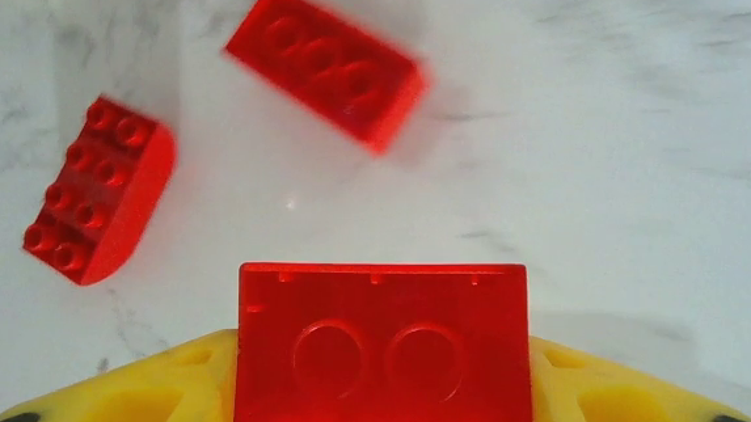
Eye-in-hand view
A gripper closing on the long red lego at pixel (350, 76) needs an opening of about three centimetres.
From one end to the other, the long red lego at pixel (350, 76) is roughly six centimetres.
